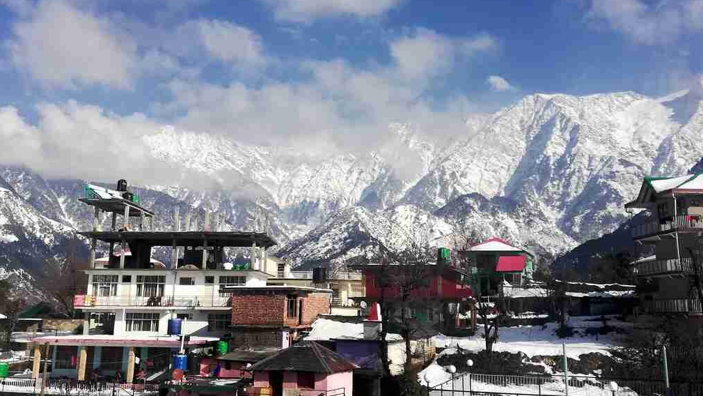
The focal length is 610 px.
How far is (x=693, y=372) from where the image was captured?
126ft

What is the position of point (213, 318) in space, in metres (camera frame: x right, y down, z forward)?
(-12.70, 11.04, 56.10)

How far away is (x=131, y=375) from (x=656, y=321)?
4080 centimetres

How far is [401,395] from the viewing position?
40550 mm

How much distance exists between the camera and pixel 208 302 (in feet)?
185

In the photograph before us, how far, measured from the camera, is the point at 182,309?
56134 millimetres

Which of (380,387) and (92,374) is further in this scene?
(92,374)

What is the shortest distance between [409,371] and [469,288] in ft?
89.3

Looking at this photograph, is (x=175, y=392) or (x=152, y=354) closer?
(x=175, y=392)

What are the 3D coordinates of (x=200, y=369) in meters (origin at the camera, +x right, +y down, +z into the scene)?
(-11.90, 13.49, 47.99)

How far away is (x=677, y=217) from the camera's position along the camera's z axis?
168 feet

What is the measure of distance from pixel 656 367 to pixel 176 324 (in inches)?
1465

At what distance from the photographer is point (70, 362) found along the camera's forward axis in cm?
5329

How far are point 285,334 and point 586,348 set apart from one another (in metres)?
23.4

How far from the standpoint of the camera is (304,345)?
3889 cm

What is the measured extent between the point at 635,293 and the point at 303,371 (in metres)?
39.2

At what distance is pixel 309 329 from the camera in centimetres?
5298

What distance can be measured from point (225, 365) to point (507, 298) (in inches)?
1429

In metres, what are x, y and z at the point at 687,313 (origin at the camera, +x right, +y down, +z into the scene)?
(25.66, 8.81, 47.06)

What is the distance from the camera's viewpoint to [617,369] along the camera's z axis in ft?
137

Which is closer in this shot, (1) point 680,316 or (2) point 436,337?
(1) point 680,316
